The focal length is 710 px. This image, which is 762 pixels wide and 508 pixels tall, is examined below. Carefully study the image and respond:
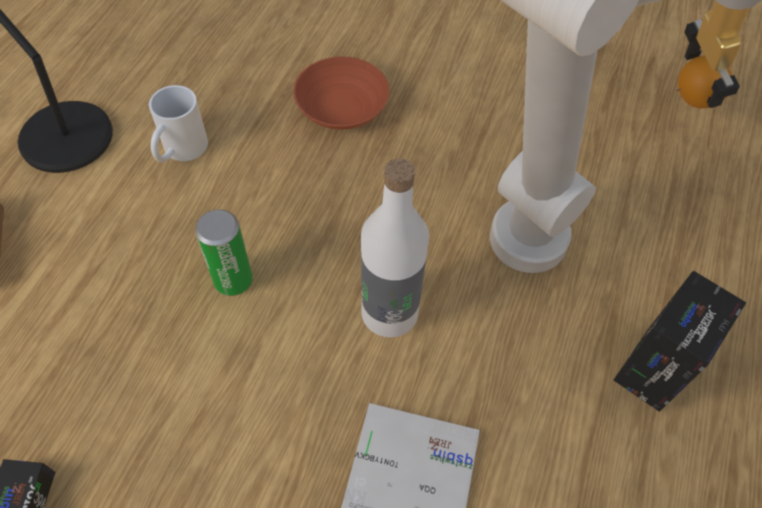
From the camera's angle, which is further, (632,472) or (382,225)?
(632,472)

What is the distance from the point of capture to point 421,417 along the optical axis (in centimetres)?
86.9

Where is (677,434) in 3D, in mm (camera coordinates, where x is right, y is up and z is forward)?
(363, -221, 875)

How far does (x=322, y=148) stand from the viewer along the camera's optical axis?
3.622 feet

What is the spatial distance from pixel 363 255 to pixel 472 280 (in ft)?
0.763

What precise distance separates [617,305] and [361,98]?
512 millimetres

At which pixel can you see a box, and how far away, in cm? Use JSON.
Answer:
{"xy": [680, 341], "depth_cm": 77.5}

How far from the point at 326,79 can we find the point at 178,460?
2.078ft

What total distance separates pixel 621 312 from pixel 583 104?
36.6cm

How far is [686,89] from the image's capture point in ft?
3.538

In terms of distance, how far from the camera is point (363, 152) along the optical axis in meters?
1.102

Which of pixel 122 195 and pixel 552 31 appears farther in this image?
pixel 122 195

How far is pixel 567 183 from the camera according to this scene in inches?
33.55

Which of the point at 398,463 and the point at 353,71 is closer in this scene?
the point at 398,463

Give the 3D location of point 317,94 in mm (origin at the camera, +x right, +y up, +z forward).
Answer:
(-102, 258, 1153)

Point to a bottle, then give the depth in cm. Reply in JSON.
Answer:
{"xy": [394, 255], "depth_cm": 77.2}

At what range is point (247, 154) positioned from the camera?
109.4cm

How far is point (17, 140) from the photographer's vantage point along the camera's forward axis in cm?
108.2

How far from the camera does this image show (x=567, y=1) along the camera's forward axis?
1.791 feet
